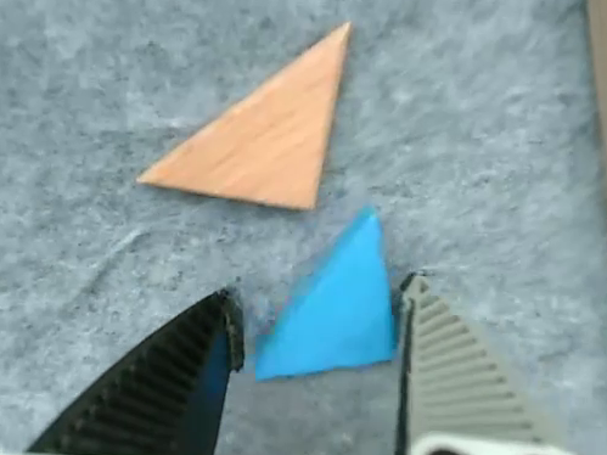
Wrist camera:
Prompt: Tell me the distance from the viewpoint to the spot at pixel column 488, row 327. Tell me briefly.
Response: It's about 12.7cm away.

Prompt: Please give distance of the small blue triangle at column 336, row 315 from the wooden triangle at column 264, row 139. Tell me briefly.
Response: About 4.3cm.

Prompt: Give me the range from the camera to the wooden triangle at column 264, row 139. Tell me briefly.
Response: Somewhere near 10.0cm.

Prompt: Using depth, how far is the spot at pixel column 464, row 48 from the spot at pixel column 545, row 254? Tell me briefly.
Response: Roughly 4.8cm.

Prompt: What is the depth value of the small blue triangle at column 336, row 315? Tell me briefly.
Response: Somewhere near 11.9cm.

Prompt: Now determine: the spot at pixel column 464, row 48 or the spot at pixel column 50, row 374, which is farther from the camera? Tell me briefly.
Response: The spot at pixel column 50, row 374 is the more distant one.

